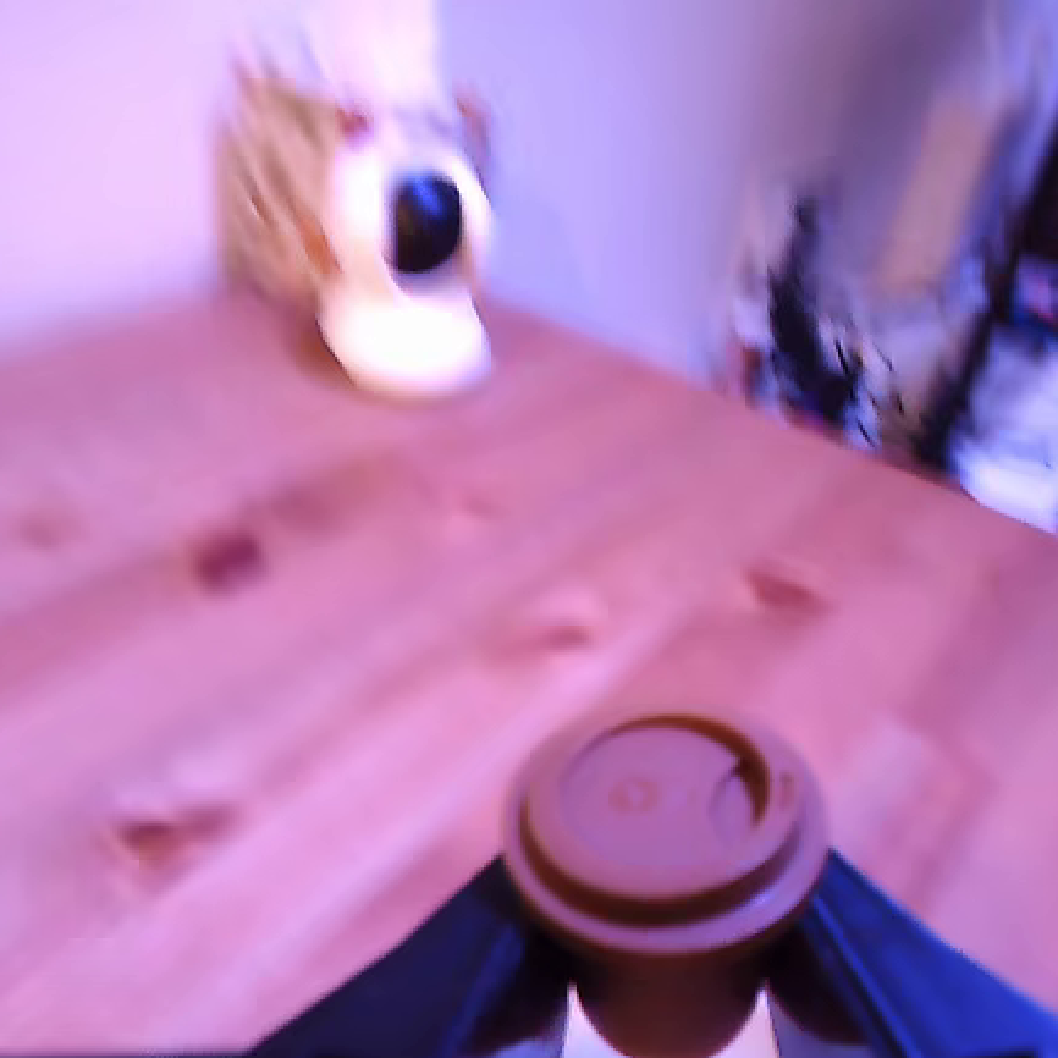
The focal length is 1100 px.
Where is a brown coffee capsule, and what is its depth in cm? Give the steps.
Pixel: (665, 831)
Opposite edges: (581, 998), (724, 720)
Size in pixels = √((724 − 581)² + (998 − 720)²) = 313 px
Actual size ≈ 2.8 cm
Depth = focal length × actual size ÷ size in pixels = 1100 × 2.8 ÷ 313 = 9.8 cm
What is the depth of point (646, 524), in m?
0.518
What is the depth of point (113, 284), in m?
0.605
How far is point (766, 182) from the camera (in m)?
1.244
